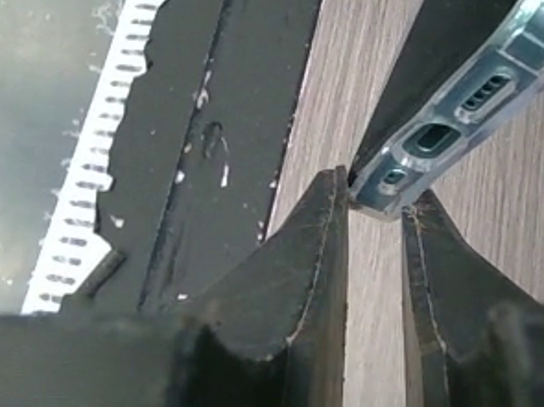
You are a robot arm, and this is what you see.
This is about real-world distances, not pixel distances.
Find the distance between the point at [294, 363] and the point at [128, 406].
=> roughly 1.2 in
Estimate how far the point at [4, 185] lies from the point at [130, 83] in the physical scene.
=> roughly 3.7 in
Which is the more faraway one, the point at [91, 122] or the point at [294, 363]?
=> the point at [91, 122]
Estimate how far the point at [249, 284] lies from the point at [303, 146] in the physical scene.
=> roughly 13.0 in
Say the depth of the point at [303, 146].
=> roughly 16.6 in
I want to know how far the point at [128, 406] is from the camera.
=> roughly 1.4 in
